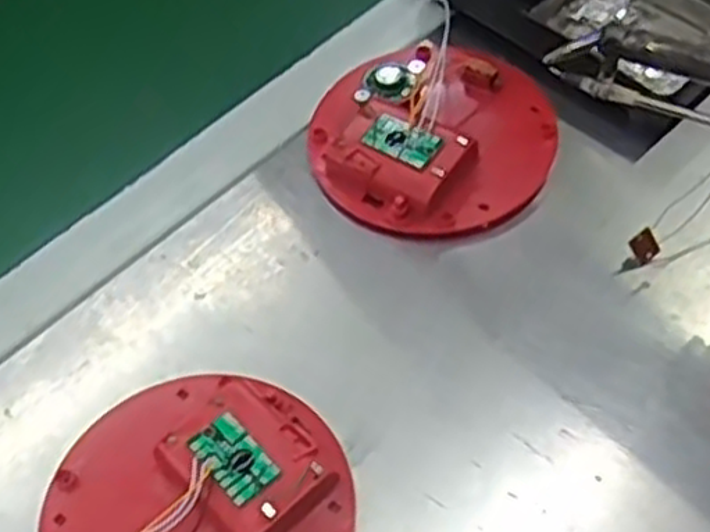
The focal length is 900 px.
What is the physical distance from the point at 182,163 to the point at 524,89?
181 mm

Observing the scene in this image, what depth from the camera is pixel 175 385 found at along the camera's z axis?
387 mm

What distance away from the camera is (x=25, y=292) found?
17.19 inches

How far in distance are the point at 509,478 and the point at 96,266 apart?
22.5 centimetres

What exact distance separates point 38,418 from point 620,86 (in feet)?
0.915

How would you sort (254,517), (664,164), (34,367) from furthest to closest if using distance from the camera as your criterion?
1. (664,164)
2. (34,367)
3. (254,517)

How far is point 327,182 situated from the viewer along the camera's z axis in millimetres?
450

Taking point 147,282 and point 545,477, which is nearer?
point 545,477

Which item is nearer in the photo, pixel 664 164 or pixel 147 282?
pixel 147 282

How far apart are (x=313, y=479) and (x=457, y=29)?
11.17 inches

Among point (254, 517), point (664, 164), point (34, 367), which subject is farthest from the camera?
point (664, 164)

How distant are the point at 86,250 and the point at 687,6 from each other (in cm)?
33.7

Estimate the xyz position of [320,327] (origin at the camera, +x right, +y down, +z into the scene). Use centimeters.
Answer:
(-1.6, 2.8, 40.2)

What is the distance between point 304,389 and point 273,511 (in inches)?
2.55

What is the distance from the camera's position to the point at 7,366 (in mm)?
409

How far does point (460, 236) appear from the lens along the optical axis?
424 millimetres

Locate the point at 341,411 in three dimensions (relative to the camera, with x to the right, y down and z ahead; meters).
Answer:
(-0.006, 0.062, 0.377)

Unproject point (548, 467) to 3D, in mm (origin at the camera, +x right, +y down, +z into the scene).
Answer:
(78, 82, 358)

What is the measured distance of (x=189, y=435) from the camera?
1.157 ft

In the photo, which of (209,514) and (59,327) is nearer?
(209,514)

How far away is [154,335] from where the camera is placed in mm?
408

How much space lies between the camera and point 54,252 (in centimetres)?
45.3

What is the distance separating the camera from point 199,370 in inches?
15.53
